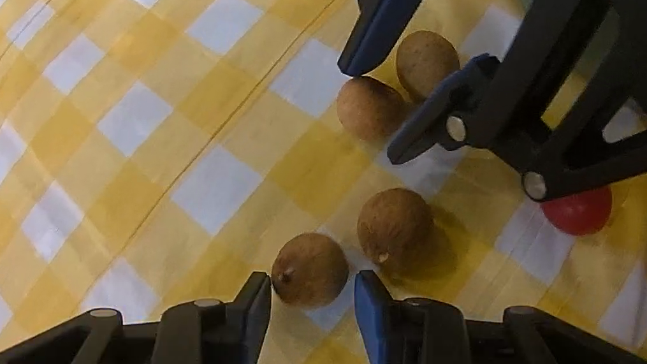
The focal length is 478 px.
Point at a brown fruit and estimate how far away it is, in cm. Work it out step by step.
Position in the image: (311, 270)
Edges: (294, 306), (327, 235)
Span in pixels = sqrt((327 - 294)^2 + (306 - 235)^2) = 78 px
Physical span ≈ 2.6 cm
Distance = focal length * physical span / span in pixels = 478 * 2.6 / 78 = 15.9 cm
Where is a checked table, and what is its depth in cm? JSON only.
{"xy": [87, 63], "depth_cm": 22.0}
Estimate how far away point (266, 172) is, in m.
0.188
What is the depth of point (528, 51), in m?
0.089
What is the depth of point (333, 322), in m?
0.166
